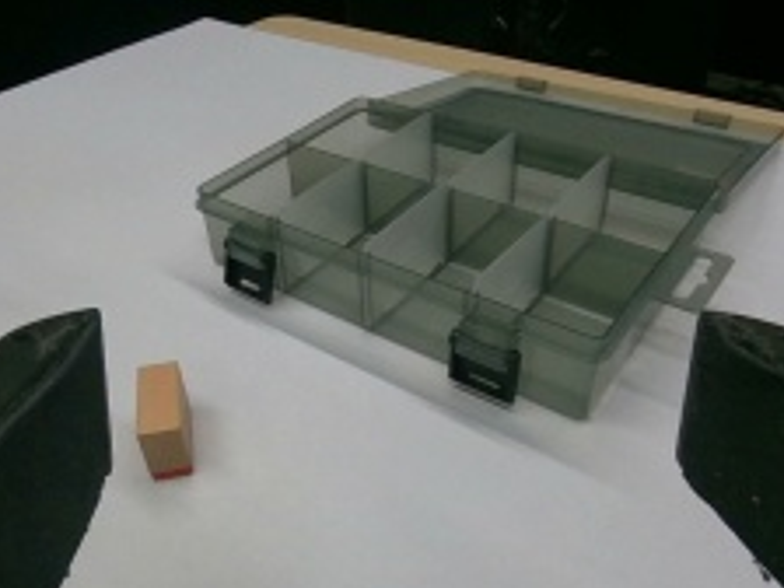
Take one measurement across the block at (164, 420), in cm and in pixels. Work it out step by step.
Real size ≈ 3.9 cm
Edges: (164, 365), (164, 477)
Apparent size = 477 - 365 = 112 px
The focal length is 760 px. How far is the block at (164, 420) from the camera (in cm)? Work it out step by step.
Distance from the camera = focal length × real size / apparent size = 760 × 3.9 / 112 = 26.5 cm
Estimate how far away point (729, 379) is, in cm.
8.5
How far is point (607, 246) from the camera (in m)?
0.299
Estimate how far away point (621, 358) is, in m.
0.279
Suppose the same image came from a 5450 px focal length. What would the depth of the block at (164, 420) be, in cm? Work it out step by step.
Distance from the camera = focal length × real size / apparent size = 5450 × 3.9 / 112 = 189.8 cm
